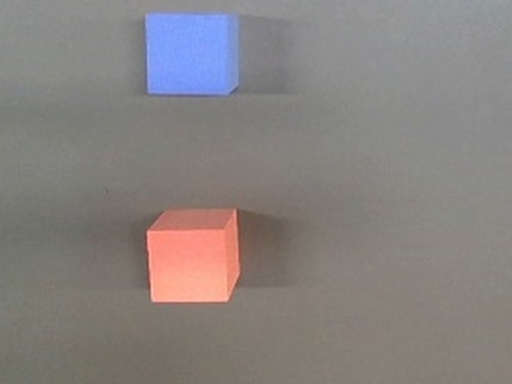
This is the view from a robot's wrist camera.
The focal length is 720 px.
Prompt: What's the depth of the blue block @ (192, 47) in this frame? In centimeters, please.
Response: ~53.7 centimeters

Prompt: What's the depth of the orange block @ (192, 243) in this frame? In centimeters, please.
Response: ~56.6 centimeters

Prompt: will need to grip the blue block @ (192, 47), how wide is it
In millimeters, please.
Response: ~66 millimeters

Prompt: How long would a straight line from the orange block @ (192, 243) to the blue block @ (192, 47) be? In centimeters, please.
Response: ~15.3 centimeters

